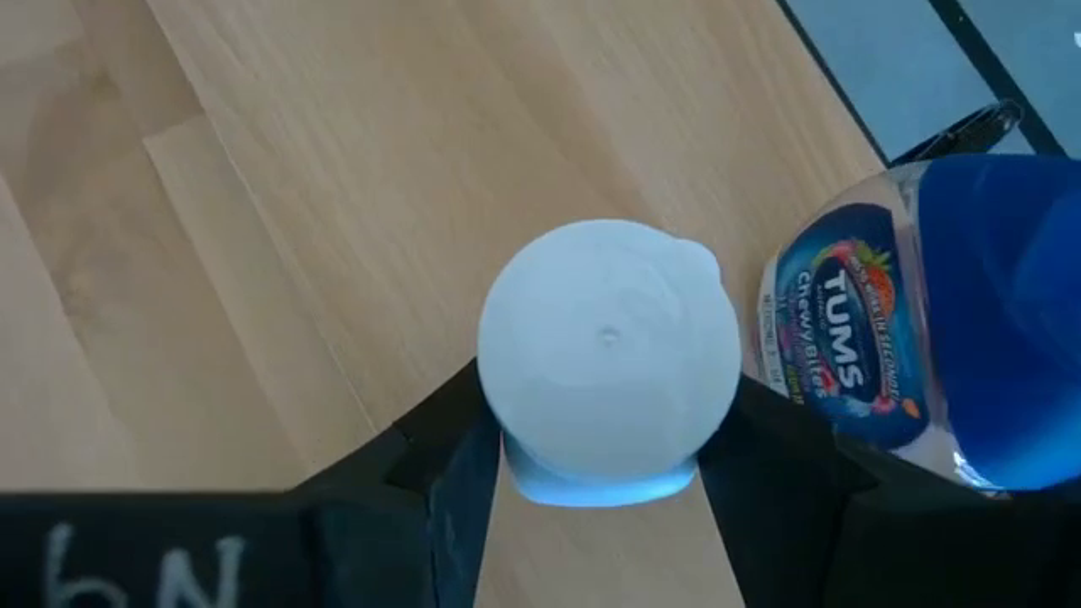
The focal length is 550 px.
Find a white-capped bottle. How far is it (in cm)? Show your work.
Position in the image: (610, 365)
Opposite edges: (478, 363), (740, 363)
Size in pixels = 740 - 478 = 262 px
Actual size: about 3.8 cm
Depth = focal length * actual size / size in pixels = 550 * 3.8 / 262 = 8.0 cm
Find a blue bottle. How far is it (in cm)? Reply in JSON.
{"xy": [921, 321], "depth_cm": 10.9}
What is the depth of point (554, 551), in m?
0.166
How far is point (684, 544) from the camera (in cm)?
17.1
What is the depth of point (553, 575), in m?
0.165
